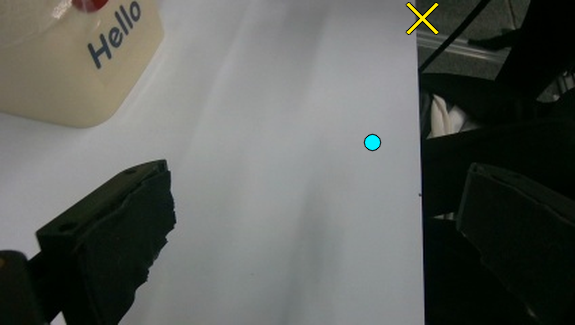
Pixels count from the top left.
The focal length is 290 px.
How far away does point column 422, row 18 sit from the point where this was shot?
approximately 127.2 cm
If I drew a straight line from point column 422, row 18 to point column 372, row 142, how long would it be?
approximately 130.2 cm
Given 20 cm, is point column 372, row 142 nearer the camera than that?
no
